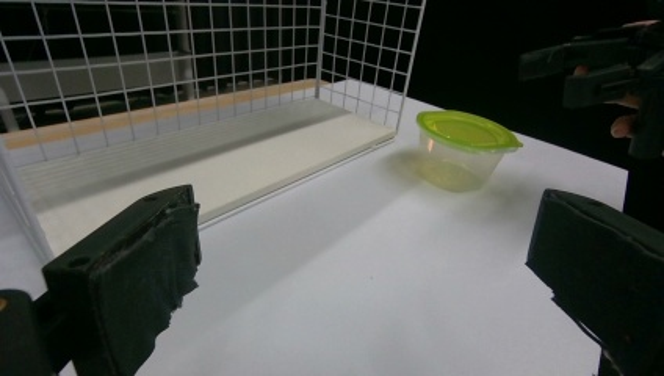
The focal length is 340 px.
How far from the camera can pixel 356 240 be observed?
0.288m

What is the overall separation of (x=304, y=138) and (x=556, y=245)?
1.149 feet

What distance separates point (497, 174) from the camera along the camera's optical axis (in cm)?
42.2

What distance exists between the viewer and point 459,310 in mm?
236

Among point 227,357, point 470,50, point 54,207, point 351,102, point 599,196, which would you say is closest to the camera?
point 227,357

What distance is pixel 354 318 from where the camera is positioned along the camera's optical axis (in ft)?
0.725

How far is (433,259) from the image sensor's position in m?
0.278

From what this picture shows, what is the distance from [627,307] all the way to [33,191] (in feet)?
1.181

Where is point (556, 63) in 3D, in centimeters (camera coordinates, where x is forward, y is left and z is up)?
(31.6, -21.1, 11.7)

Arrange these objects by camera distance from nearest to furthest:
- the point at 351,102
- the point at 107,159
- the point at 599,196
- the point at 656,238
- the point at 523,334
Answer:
the point at 656,238 < the point at 523,334 < the point at 107,159 < the point at 599,196 < the point at 351,102

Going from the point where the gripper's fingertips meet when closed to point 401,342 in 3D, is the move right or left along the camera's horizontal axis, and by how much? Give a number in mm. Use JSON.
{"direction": "right", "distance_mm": 34}

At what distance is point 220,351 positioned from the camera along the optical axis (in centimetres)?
19.2

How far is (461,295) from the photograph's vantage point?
248 mm

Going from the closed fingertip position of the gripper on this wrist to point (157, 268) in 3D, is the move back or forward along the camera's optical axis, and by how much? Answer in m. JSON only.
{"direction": "back", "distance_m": 0.044}

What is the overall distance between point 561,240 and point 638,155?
33.5 centimetres

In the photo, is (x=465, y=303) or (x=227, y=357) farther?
(x=465, y=303)

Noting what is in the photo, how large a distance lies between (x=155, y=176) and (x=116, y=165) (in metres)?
0.043

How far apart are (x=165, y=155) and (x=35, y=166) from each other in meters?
0.105

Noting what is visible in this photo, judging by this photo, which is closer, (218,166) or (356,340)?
(356,340)

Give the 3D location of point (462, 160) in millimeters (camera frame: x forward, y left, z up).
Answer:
(349, -134, 29)

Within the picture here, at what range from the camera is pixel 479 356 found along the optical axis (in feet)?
0.680

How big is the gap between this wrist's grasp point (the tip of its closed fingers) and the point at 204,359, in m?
0.140

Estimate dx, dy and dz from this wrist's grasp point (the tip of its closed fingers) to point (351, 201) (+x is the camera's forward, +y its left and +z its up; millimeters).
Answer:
(224, -10, -5)

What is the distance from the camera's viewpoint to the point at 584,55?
0.304 m

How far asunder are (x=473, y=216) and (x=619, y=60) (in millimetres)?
181

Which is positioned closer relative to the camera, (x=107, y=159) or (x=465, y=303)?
(x=465, y=303)

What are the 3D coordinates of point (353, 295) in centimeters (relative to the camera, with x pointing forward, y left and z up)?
(23.8, -1.5, -7.5)
